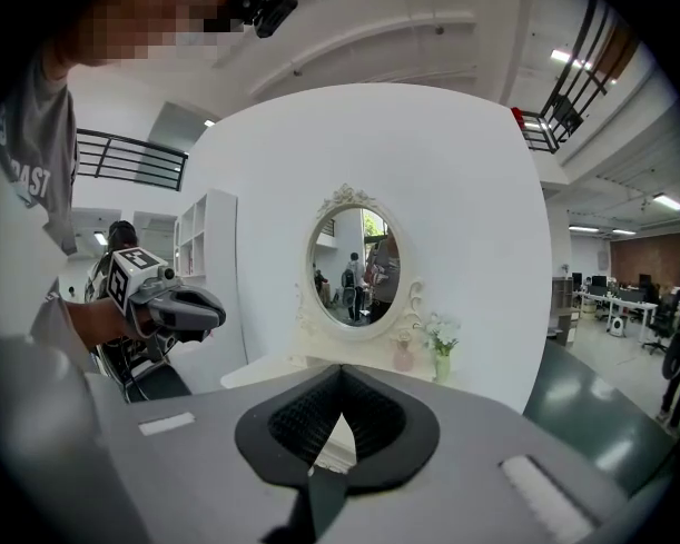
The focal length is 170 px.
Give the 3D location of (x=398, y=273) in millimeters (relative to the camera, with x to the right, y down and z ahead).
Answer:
(254, 4, 701)

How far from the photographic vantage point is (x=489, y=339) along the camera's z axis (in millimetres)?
538

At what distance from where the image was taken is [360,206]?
74.2cm

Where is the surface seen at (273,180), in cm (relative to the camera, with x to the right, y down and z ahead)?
(-44.6, -61.3, 101.4)

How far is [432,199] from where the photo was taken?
2.058 ft

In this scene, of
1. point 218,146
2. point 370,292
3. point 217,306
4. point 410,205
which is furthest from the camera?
point 218,146

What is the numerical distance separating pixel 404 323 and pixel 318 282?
47.8 cm

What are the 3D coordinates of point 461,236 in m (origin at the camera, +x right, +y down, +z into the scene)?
(0.491, -0.149, 0.590)

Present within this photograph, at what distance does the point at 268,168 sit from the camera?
3.404 ft

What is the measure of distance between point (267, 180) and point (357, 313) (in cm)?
104.8

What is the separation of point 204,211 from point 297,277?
1.16 meters

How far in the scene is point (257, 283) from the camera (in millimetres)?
1111

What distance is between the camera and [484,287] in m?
0.55

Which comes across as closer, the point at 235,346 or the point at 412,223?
the point at 412,223

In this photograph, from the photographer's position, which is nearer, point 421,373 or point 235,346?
point 421,373

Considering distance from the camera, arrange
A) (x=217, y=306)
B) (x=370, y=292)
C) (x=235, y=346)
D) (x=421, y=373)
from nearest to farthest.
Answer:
(x=217, y=306)
(x=421, y=373)
(x=370, y=292)
(x=235, y=346)

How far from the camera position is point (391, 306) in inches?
27.09

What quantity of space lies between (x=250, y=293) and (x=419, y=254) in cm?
113.5

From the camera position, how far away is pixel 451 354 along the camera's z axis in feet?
1.98

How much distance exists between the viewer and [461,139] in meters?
0.56

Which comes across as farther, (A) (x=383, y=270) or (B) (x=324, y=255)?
(B) (x=324, y=255)

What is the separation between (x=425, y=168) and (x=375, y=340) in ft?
2.67

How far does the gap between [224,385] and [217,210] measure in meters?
1.22
